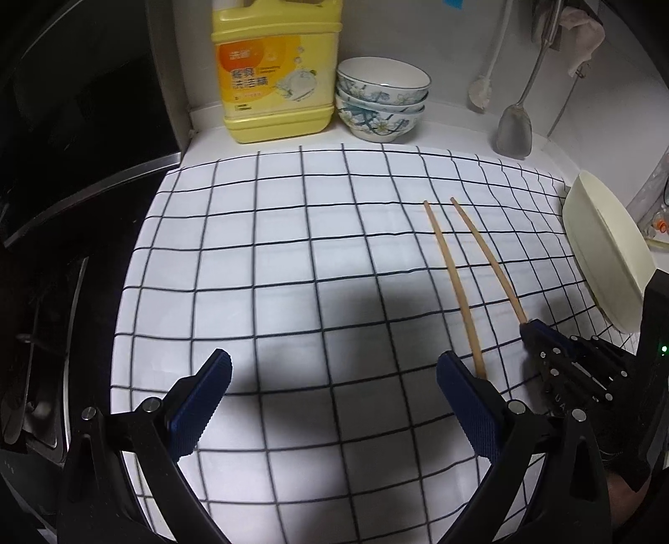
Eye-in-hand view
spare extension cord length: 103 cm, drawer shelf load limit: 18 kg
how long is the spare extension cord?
103 cm

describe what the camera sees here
A kitchen counter seen past dark gripper fingers, with a white checkered cloth, two wooden sticks, stacked bowls, a yellow jug and a pale basin around it.

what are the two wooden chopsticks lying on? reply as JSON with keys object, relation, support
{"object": "chopsticks", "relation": "on", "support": "checkered cloth"}

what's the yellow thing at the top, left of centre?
a plastic jug with a handle

Which would the camera see as farther away: the black grid @ [292, 268] or point [235, 177]?
point [235, 177]

is point [247, 259] behind point [550, 215] depth-wise
No

Any idea how far point [363, 235] is from point [550, 215]? Give it in centimeters. Number only.
31.6

Judging from the image, how far is the black grid @ [292, 268] from point [247, 259]? Give it in centimeters. Number only.
3.8

